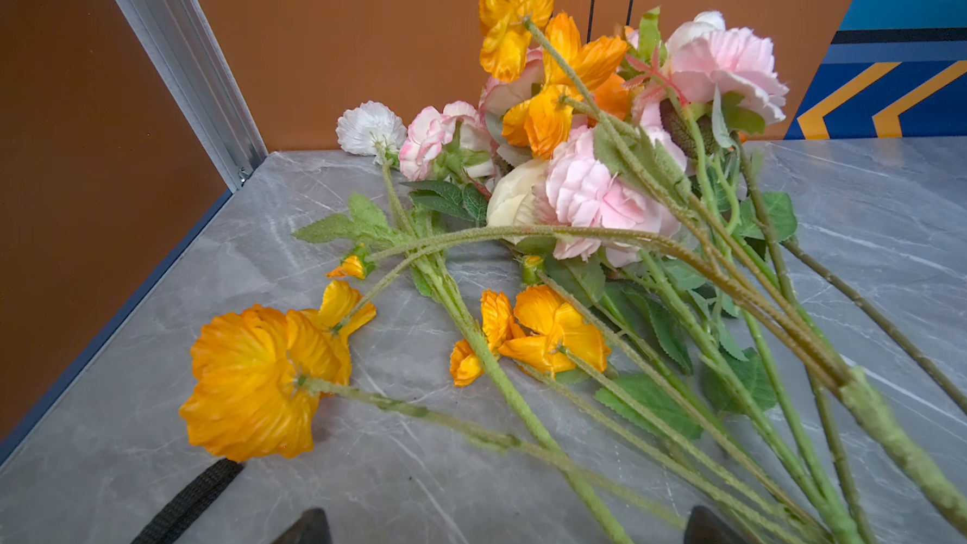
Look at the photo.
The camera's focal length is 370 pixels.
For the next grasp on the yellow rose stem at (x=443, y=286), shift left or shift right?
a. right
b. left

b.

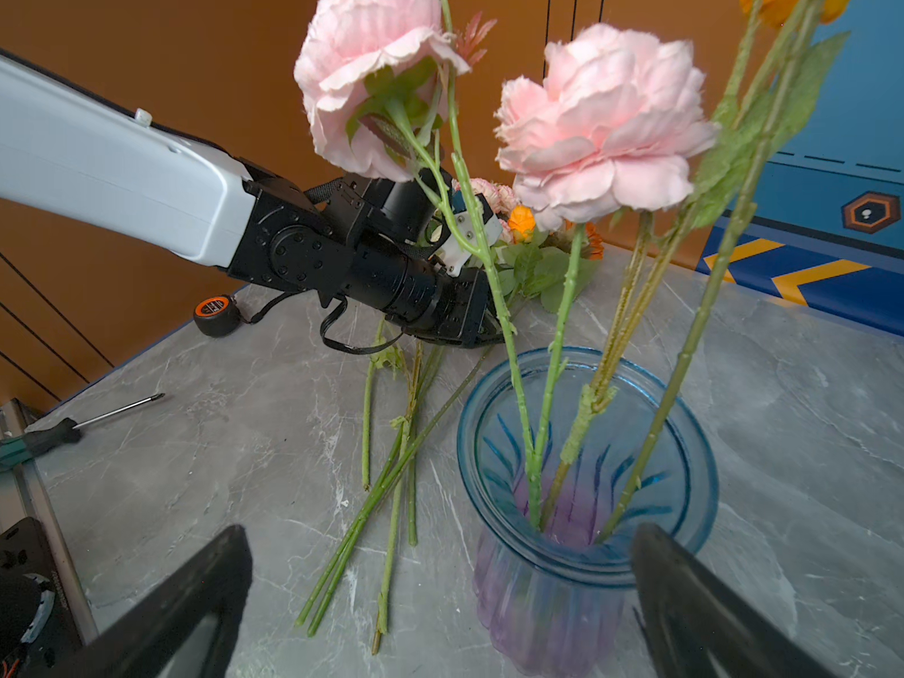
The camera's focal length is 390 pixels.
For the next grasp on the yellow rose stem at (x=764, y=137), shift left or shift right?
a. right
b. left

a.

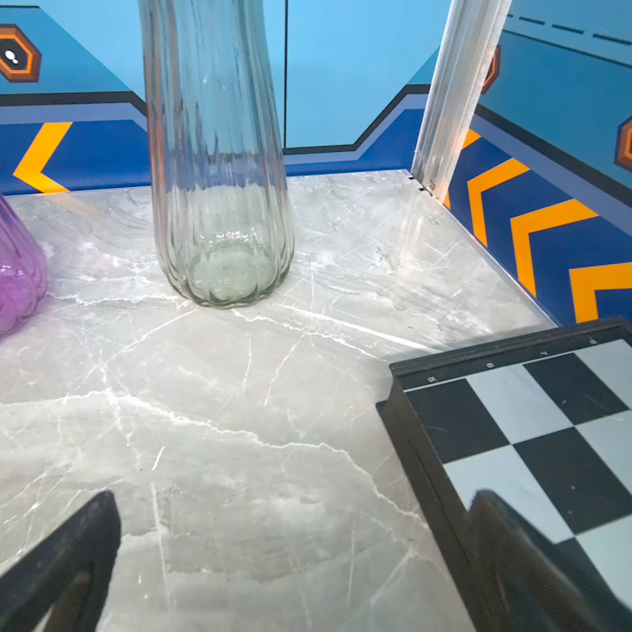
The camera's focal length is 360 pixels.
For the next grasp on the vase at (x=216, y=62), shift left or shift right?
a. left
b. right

a.

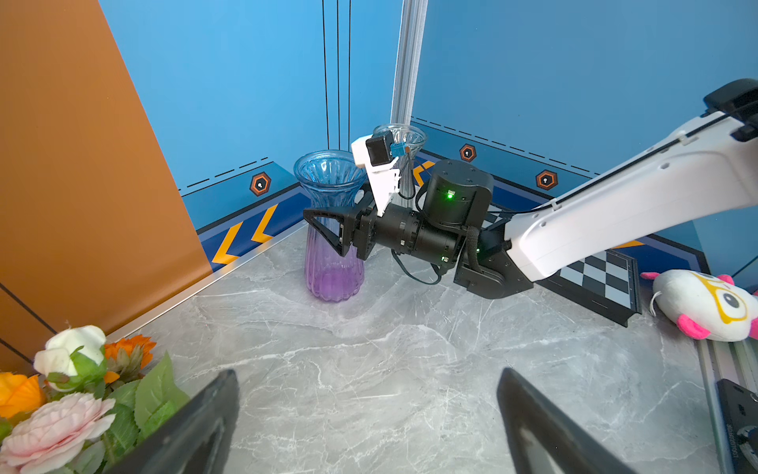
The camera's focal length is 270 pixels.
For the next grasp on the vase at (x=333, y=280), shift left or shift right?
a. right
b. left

b.

